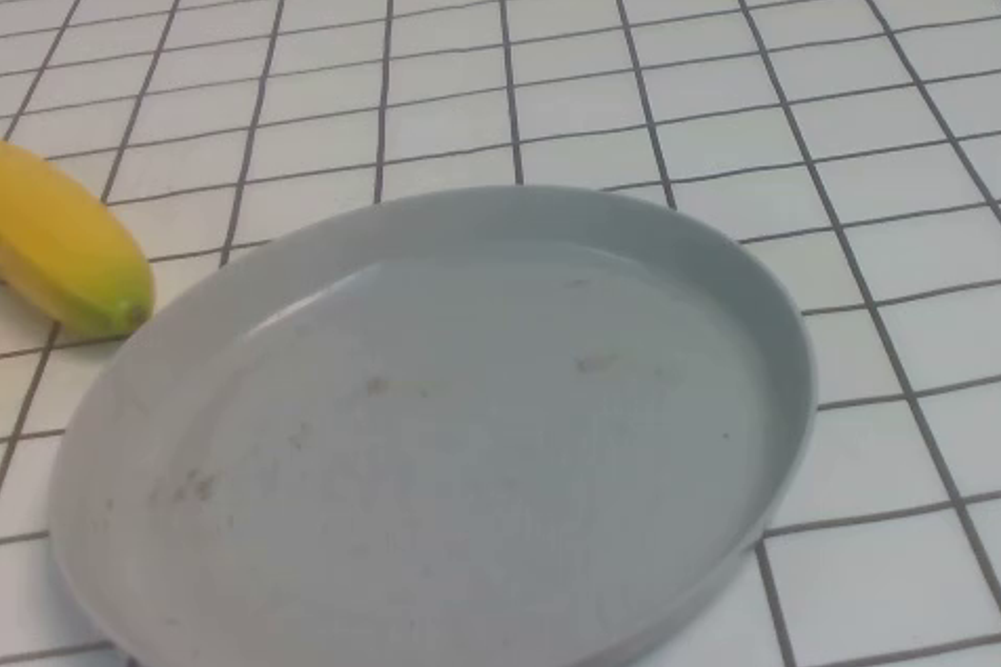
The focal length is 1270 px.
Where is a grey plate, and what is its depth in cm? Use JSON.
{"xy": [442, 438], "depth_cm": 34.2}
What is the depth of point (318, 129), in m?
0.484
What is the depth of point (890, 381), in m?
0.349
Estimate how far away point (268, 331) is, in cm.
38.3
